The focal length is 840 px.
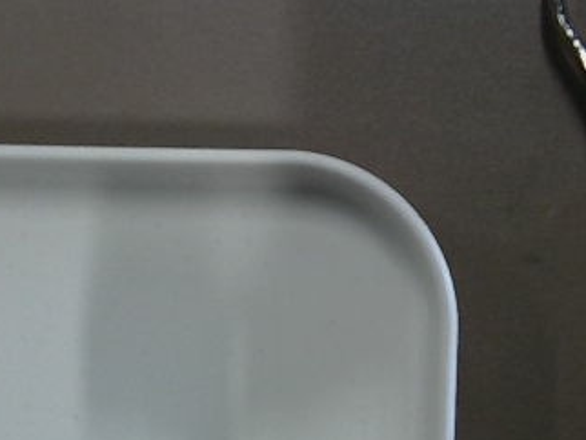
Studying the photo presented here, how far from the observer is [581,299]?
175 millimetres

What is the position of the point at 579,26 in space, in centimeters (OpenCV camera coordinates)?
(6.0, -4.1, 17.2)

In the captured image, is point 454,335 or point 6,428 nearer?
point 454,335

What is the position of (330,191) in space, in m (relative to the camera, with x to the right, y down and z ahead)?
(0.008, -0.006, 0.183)

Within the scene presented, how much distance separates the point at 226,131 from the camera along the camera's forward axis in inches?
7.35

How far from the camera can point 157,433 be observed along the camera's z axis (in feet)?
0.628

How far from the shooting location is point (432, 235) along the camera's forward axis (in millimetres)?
179

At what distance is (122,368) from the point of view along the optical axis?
0.630ft

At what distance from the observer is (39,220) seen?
0.634 ft

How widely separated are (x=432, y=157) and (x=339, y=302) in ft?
0.122

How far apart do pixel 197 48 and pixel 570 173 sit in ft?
0.280

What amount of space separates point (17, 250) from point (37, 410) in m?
0.037

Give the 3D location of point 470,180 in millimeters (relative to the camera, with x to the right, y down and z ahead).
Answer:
(38, -8, 178)

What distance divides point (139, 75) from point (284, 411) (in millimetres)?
81

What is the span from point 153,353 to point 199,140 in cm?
4.9

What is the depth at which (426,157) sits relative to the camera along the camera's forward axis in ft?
0.588

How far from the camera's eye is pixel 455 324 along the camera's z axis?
174mm

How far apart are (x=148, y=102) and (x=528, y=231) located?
8.8 cm

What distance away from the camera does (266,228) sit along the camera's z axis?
7.29 inches
